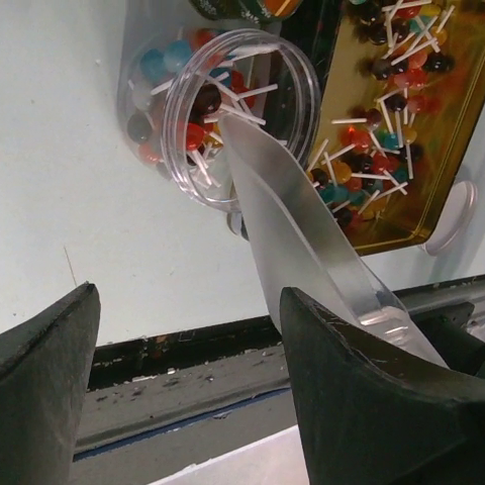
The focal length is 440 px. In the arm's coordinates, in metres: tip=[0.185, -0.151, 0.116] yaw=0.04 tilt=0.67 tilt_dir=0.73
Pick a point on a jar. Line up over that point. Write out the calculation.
Jar: at (201, 56)
Where the gripper would land: (80, 194)
Offset right in the picture ≈ 0.044 m
Offset up in the picture ≈ 0.071 m
Picture right, in the arm's axes = (cos(yaw), sin(yaw)) = (cos(0.04), sin(0.04)) = (0.999, 0.040)
Picture up, in the arm's axes = (-sin(yaw), cos(yaw)) = (-0.040, 0.999)
Move = offset right × picture right + offset up × picture up = 0.044 × (0.999, 0.040) + 0.071 × (-0.040, 0.999) = (0.041, 0.073) m
Target = tip + move = (0.185, -0.151) + (0.041, 0.073) = (0.226, -0.078) m
Distance to move = √(0.041² + 0.073²) = 0.084 m
Lined up before moving (within 0.02 m)? 0.084 ≥ 0.02, so no
